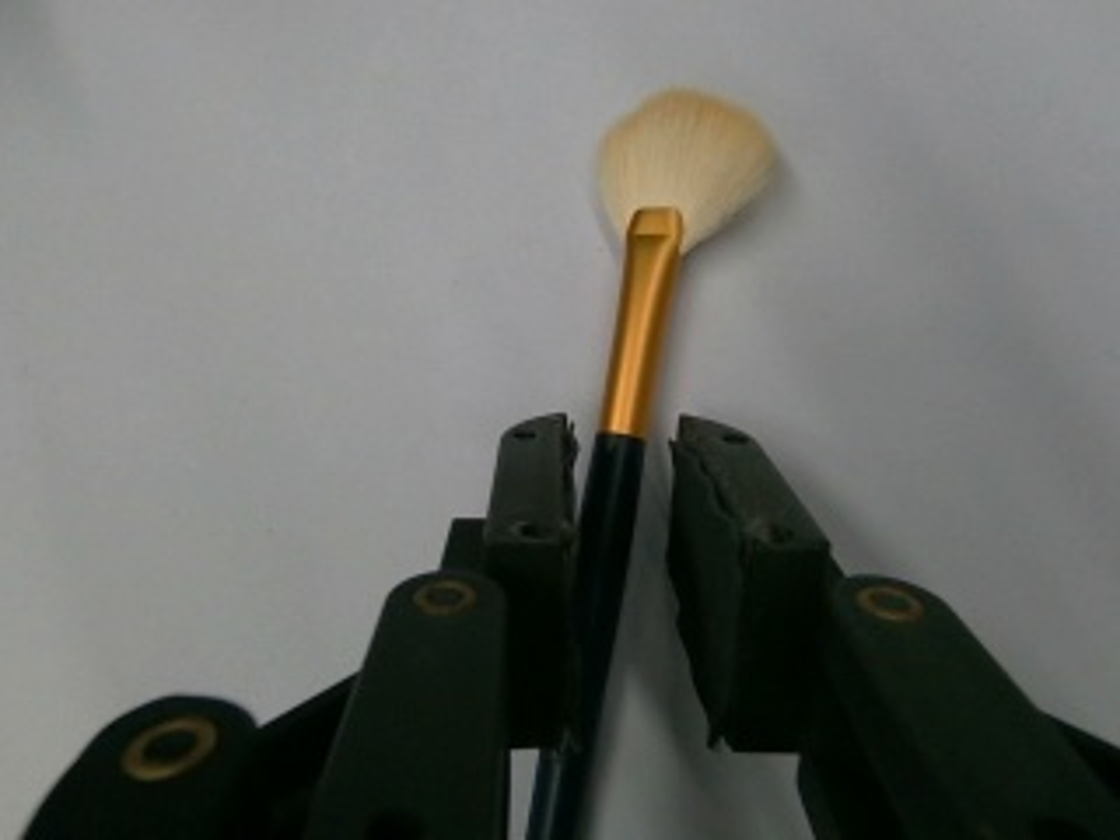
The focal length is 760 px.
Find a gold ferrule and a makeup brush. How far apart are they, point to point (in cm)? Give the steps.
Gold ferrule: at (656, 229), depth: about 11.3 cm
Makeup brush: at (687, 152), depth: about 11.6 cm
Gap in the image plane: about 1.4 cm
Depth gap = 11.6 - 11.3 = 0.3 cm
Distance = sqrt(gap in the image plane^2 + depth gap^2) = sqrt(1.4^2 + 0.3^2) = 1.4 cm
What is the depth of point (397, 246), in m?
0.126
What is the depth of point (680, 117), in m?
0.118
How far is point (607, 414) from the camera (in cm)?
11.0
